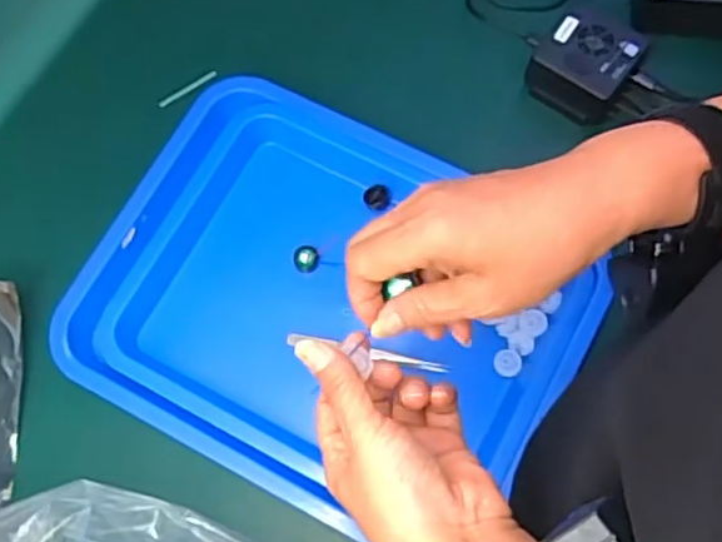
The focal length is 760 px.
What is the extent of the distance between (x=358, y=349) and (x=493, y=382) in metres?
0.245

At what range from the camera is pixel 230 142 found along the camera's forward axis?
662mm

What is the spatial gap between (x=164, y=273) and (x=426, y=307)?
33.2cm

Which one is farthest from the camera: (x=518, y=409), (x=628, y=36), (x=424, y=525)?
(x=628, y=36)

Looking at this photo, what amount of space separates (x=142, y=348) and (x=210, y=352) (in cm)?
5.5

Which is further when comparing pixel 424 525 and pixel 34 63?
pixel 34 63

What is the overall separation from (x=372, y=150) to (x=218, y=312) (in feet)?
0.620

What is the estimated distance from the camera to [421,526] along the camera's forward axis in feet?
1.025

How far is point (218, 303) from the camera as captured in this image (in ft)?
2.088

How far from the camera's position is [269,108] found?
0.662 m

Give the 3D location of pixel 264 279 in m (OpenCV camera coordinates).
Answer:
(-0.084, 0.010, 0.652)

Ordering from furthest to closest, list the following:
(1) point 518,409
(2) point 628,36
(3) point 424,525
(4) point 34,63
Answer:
1. (4) point 34,63
2. (2) point 628,36
3. (1) point 518,409
4. (3) point 424,525

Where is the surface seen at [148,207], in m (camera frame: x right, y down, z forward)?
(-0.181, -0.052, 0.639)

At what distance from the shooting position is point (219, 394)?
59.0 cm

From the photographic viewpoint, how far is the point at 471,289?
35.2 cm

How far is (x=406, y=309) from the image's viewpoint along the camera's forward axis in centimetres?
37.3

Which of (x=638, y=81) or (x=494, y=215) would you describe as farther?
(x=638, y=81)

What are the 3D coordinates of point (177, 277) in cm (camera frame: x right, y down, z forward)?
(-15.6, 0.7, 63.5)

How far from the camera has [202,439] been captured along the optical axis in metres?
0.565

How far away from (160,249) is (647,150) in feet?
1.360

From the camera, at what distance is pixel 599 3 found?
0.734 metres

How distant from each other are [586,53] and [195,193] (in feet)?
1.168
